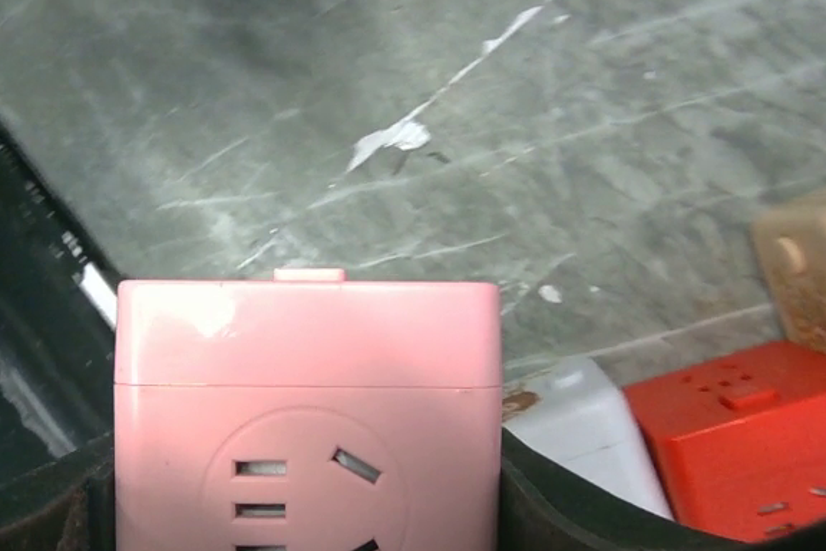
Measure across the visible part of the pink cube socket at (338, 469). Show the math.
Real span ≈ 5.8 cm
Endpoints: (115, 469), (498, 469)
Span in the image = 498 - 115 = 383 px
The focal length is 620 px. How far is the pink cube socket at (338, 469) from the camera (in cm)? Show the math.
Distance = focal length · real span / span in the image = 620 · 5.8 / 383 = 9.4 cm
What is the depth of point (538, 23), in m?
0.218
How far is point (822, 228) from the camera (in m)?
0.168
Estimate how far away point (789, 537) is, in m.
0.038
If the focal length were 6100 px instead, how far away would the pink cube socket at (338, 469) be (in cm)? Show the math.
Distance = focal length · real span / span in the image = 6100 · 5.8 / 383 = 92.4 cm
